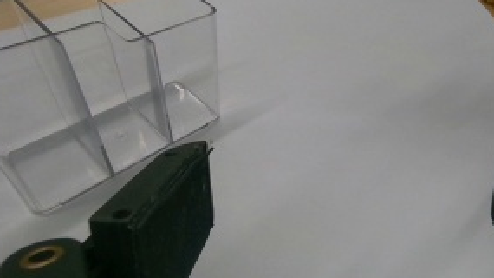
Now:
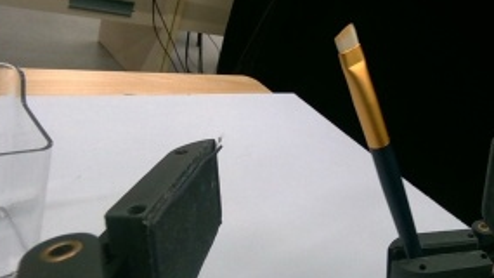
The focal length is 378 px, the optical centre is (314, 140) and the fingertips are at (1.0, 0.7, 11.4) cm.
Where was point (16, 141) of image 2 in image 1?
[177, 18]
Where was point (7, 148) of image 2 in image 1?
[170, 23]
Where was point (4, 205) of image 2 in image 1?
[178, 79]
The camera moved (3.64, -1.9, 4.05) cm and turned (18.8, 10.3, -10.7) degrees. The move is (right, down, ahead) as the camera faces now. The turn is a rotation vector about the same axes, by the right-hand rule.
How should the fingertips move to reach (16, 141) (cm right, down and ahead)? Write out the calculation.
Same point in image 1: (177, 18)
Lens distortion: small
Corrected for the turn = (177, 18) rotated by (-18.8, -10.3, 10.7) degrees = (120, 112)
Parallax in x = 120 − 16 = 104 px
Pixels from centre = 120 − 314 = -194 px
Depth = (focal length × move right − pixels from centre × move ahead) / parallax = (378 × 3.64 − (-194) × 4.05) / 104 = (1375.92 − (-785.7)) / 104 = 2161.62 / 104 = 20.8 cm
Right of the camera ≈ -16.6 cm
Down from the camera ≈ 0.0 cm
From the fingertips = (right, down, depth) − fingertips = (-16.6, 0.0, 20.8) − (1.0, 0.7, 11.4) = (-17.6, -0.7, 9.4) cm
Would the fingertips close on that exact spot? no
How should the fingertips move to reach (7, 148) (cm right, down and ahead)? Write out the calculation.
Same point in image 1: (170, 23)
Lens distortion: small
Corrected for the turn = (170, 23) rotated by (-18.8, -10.3, 10.7) degrees = (111, 115)
Parallax in x = 111 − 7 = 104 px
Pixels from centre = 111 − 314 = -203 px
Depth = (focal length × move right − pixels from centre × move ahead) / parallax = (378 × 3.64 − (-203) × 4.05) / 104 = (1375.92 − (-822.15)) / 104 = 2198.07 / 104 = 21.1 cm
Right of the camera ≈ -17.3 cm
Down from the camera ≈ 0.4 cm
From the fingertips = (right, down, depth) − fingertips = (-17.3, 0.4, 21.1) − (1.0, 0.7, 11.4) = (-18.3, -0.3, 9.7) cm
Would the fingertips close on that exact spot? no
